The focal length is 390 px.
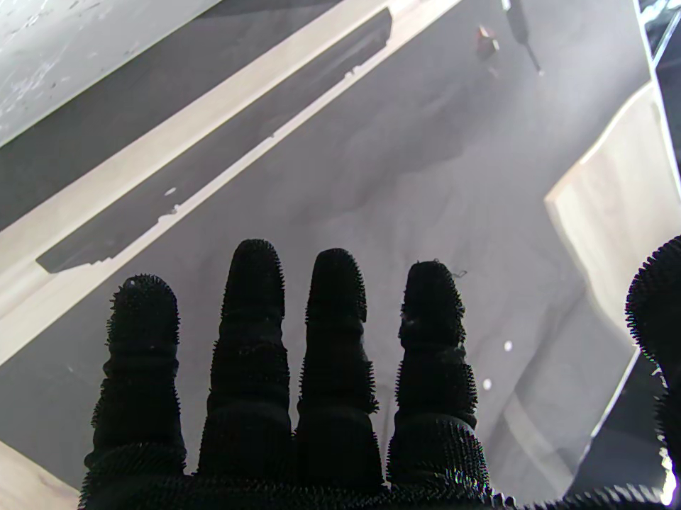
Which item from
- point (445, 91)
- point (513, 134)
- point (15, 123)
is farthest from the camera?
point (513, 134)

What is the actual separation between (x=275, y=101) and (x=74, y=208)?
0.28 m

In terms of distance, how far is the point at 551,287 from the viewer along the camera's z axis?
2.806ft

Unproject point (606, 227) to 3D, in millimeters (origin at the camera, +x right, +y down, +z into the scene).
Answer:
(641, -67, 957)

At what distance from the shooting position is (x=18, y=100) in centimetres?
32.7

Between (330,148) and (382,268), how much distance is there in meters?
0.20

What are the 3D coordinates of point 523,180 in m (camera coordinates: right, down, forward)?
(0.365, -0.148, 0.792)

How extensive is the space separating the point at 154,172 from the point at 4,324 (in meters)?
0.22

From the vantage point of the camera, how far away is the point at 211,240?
48.6 centimetres

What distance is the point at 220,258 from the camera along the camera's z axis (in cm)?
49.3

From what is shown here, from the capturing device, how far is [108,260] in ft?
1.39

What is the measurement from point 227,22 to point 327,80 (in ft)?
0.50

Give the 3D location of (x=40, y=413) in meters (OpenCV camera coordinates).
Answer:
(-0.318, 0.168, 0.392)

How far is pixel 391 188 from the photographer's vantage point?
0.63m

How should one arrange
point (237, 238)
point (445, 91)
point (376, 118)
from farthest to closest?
point (445, 91), point (376, 118), point (237, 238)

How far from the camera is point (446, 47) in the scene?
0.67 m

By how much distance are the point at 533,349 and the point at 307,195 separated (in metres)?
0.60

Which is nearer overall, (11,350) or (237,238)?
(11,350)

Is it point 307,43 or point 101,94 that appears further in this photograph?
point 307,43

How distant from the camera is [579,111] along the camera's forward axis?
87.9cm

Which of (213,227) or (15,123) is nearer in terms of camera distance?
(15,123)

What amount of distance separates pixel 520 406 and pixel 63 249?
2.792ft

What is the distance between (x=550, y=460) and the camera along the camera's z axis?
879 mm
